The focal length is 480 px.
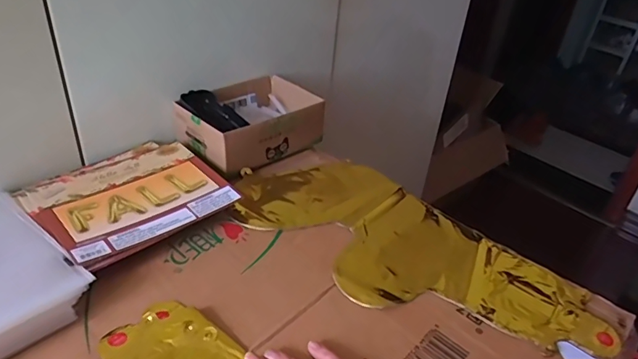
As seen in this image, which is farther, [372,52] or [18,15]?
[372,52]

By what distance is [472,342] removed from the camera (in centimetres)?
46.4

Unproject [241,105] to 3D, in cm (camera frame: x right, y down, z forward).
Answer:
(-12.2, -11.7, 75.5)

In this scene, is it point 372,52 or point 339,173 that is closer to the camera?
point 339,173

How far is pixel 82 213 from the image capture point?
52.8 centimetres

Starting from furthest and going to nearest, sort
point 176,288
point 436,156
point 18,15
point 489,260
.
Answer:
1. point 436,156
2. point 18,15
3. point 489,260
4. point 176,288

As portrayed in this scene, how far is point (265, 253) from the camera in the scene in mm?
535

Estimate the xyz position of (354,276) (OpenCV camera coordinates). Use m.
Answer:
(0.038, 0.104, 0.513)

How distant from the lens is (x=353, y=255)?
21.05 inches

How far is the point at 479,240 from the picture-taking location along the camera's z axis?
579 mm

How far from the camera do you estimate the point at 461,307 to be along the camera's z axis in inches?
19.53

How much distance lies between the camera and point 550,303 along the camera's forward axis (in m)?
0.509

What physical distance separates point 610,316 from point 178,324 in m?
0.449

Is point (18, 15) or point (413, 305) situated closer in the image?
point (413, 305)

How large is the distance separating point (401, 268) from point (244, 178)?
0.814ft

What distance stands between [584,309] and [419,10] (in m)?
1.302

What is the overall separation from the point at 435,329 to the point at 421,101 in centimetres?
155.9

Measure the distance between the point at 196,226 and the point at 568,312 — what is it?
0.420m

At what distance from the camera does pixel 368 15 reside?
1.708 meters

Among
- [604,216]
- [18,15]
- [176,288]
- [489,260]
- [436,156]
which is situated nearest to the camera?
[176,288]

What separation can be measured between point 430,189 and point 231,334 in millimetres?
1814

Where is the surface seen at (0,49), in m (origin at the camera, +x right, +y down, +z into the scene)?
(-0.449, -0.184, 0.675)

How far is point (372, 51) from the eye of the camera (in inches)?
71.25
